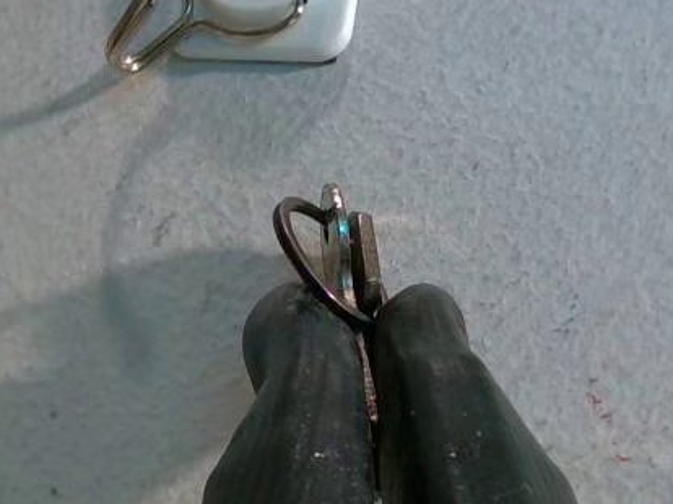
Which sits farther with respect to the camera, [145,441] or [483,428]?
[145,441]

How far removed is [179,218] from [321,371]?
77 mm

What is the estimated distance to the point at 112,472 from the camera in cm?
13.5

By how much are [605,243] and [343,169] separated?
53 mm

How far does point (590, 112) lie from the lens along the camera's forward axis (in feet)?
0.44

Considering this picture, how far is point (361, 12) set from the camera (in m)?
0.15

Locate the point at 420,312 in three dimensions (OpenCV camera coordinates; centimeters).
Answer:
(1.2, 0.9, 9.6)

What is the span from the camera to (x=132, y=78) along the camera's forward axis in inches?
6.14

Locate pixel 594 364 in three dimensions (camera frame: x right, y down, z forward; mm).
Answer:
(47, 21, 122)

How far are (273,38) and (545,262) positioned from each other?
0.07m

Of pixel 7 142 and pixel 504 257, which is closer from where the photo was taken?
pixel 504 257

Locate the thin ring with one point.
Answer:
(322, 251)

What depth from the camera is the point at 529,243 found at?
129 mm

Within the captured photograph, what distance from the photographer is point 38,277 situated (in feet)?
0.49

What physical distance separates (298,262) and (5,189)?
8.6 centimetres

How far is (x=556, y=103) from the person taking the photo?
13.5cm

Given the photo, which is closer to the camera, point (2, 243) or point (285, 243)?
point (285, 243)

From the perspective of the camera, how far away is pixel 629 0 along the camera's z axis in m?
0.14
